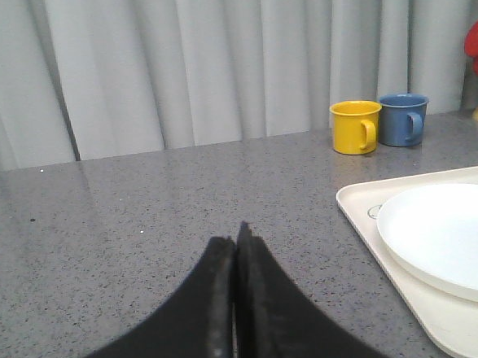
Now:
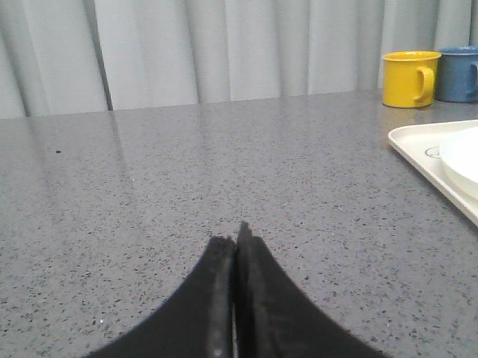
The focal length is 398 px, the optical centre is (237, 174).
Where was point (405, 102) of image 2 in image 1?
[352, 149]
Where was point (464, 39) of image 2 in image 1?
[403, 83]
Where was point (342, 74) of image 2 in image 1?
[296, 116]
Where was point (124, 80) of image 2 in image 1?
[90, 130]
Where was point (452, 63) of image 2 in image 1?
[391, 114]
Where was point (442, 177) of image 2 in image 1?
[380, 243]
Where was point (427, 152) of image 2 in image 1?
[370, 212]
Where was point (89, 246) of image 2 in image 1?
[76, 338]
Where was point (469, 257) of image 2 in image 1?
[398, 333]
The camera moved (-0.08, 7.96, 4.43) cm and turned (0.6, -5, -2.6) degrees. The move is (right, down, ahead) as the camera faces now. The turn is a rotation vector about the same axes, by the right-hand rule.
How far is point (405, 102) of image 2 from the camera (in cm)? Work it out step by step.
Same point in image 1: (352, 149)
Lens distortion: small
Without the rotation = (352, 149) rotated by (-0.6, 5, 2.6) degrees = (392, 159)
Parallax in y = 159 - 102 = 57 px
Pixels from centre = 159 - 174 = -15 px
Depth = (focal length * move down - pixels from centre * move ahead) / parallax = (398 * 7.96 - (-15) * 4.43) / 57 = (3168.08 - (-66.45)) / 57 = 3234.53 / 57 = 56.7 cm
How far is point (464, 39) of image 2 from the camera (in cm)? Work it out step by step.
Same point in image 1: (403, 83)
Lens distortion: small
Without the rotation = (403, 83) rotated by (-0.6, 5, 2.6) degrees = (449, 92)
Parallax in y = 92 - 39 = 53 px
Pixels from centre = 92 - 174 = -82 px
Depth = (focal length * move down - pixels from centre * move ahead) / parallax = (398 * 7.96 - (-82) * 4.43) / 53 = (3168.08 - (-363.26)) / 53 = 3531.34 / 53 = 66.6 cm
